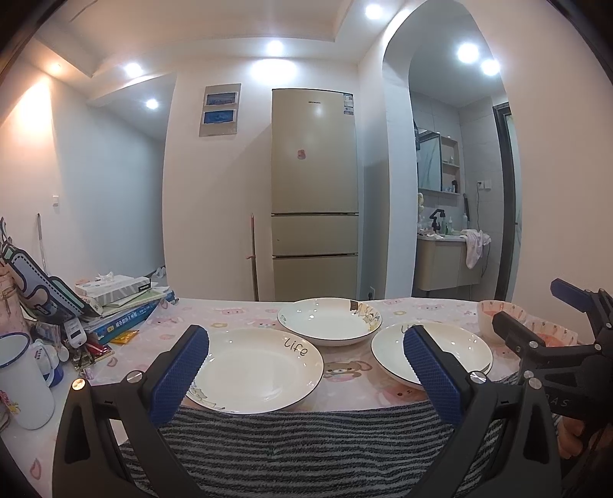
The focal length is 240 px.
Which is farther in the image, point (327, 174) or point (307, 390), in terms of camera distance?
point (327, 174)

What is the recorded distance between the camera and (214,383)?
10.53 inches

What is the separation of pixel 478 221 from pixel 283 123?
1.995 metres

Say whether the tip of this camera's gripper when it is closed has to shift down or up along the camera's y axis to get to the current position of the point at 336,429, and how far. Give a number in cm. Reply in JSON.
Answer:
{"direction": "down", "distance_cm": 11.8}

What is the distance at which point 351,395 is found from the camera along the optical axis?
0.857 ft

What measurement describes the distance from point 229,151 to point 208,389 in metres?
1.792

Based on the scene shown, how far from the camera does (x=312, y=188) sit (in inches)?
51.65

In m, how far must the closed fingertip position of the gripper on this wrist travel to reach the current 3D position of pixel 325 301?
0.407

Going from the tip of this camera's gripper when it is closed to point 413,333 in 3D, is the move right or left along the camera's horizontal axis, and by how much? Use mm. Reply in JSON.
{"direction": "right", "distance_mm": 50}

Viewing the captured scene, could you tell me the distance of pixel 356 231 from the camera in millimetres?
1394

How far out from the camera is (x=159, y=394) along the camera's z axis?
0.197ft

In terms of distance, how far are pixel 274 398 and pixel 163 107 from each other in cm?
319.3

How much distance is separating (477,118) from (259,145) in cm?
219.7

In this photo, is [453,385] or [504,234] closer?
[453,385]

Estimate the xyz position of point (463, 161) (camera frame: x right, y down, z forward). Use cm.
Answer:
(168.0, -103.8, 195.2)

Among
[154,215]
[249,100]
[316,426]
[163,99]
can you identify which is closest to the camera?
[316,426]

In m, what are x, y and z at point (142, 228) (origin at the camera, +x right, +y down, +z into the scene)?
(-2.517, -0.457, 2.978)

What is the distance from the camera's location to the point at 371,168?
1.719 meters

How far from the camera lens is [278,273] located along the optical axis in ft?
4.482

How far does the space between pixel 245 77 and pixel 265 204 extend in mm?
1179

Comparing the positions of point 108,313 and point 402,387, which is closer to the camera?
point 402,387

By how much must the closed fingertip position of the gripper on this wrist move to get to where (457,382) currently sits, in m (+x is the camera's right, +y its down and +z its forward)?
(0.053, 0.009, -0.069)

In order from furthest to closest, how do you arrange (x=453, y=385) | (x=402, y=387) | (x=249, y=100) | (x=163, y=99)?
(x=163, y=99) > (x=249, y=100) > (x=402, y=387) > (x=453, y=385)

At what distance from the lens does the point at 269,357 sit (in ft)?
1.149

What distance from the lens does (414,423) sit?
0.581 feet

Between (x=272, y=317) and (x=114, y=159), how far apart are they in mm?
3157

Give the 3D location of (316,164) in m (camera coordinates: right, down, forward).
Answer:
(0.060, -0.545, 1.292)
